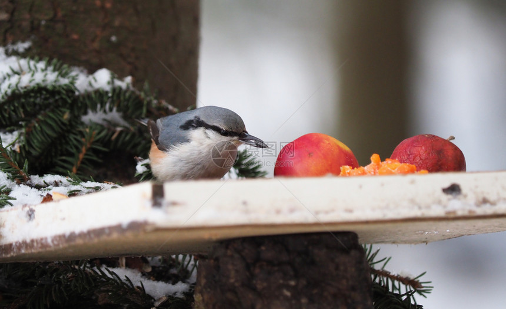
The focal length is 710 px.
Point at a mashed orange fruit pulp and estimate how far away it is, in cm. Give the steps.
Pixel: (380, 167)
Endpoints: (340, 168), (425, 170)
Apparent span = √((425 − 340)² + (170 − 168)²) = 85 px
True span ≈ 5.1 cm
Depth = focal length × true span / apparent span = 710 × 5.1 / 85 = 42.6 cm
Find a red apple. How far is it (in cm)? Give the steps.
Pixel: (313, 157)
Endpoints: (276, 160), (352, 153)
Apparent span = √((352 − 276)² + (160 − 153)²) = 76 px
True span ≈ 4.9 cm
Depth = focal length × true span / apparent span = 710 × 4.9 / 76 = 45.8 cm
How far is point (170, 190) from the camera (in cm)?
35.3
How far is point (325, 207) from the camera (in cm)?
36.3
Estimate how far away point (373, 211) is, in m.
0.365
